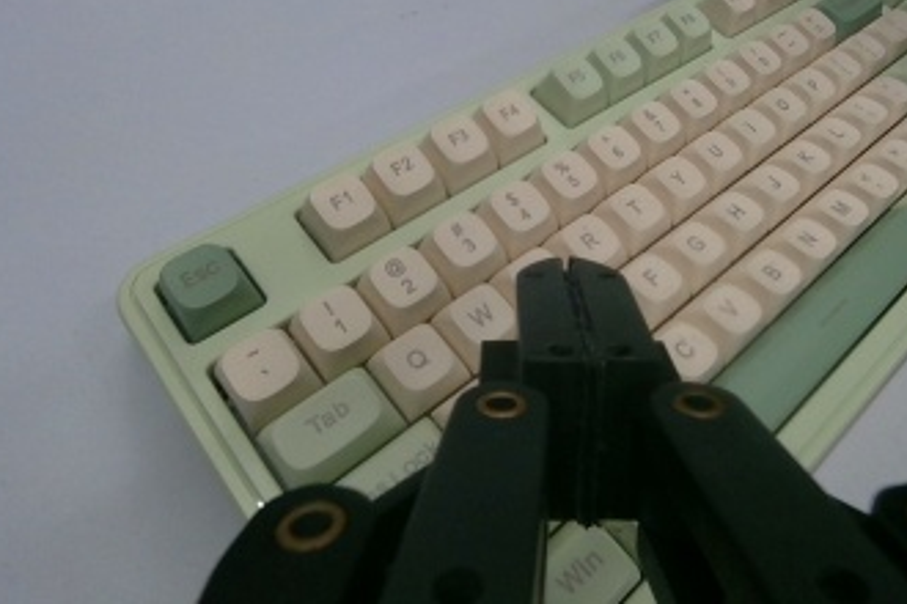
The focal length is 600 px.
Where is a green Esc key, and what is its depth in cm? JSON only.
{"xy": [210, 295], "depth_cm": 13.5}
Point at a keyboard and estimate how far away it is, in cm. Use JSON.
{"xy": [787, 149], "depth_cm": 19.1}
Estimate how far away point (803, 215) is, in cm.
17.9
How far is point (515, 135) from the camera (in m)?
0.17
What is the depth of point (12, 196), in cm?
19.3
